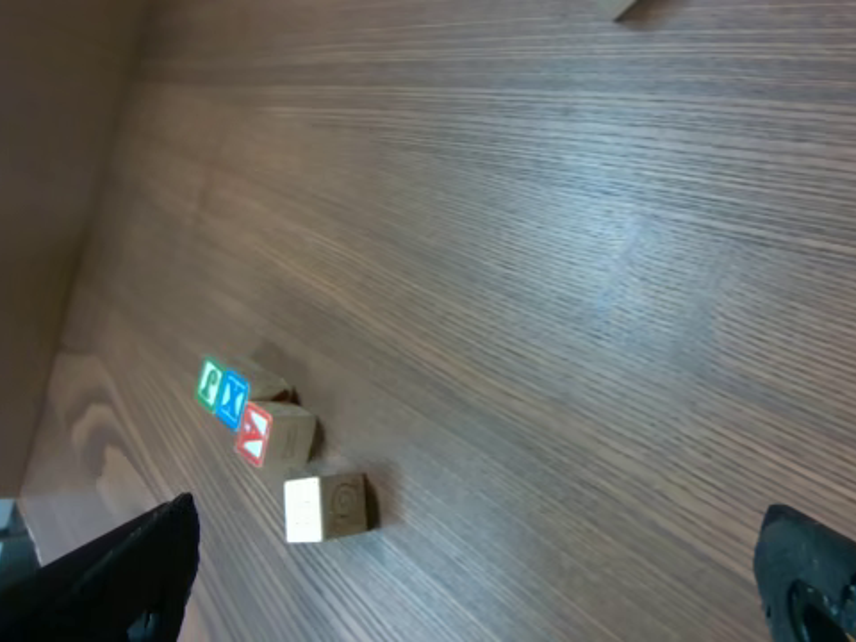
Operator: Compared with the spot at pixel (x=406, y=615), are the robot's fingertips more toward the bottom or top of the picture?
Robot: The robot's fingertips are nearer the top of the picture than the spot at pixel (x=406, y=615).
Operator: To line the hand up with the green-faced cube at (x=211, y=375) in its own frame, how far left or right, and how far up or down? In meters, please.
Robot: It's 0.166 m to the left and 0.108 m down in the gripper's frame.
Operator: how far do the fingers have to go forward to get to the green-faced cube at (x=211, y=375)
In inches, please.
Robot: 9.3 in in the pointing direction.
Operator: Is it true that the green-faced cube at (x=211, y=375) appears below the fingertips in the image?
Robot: No.
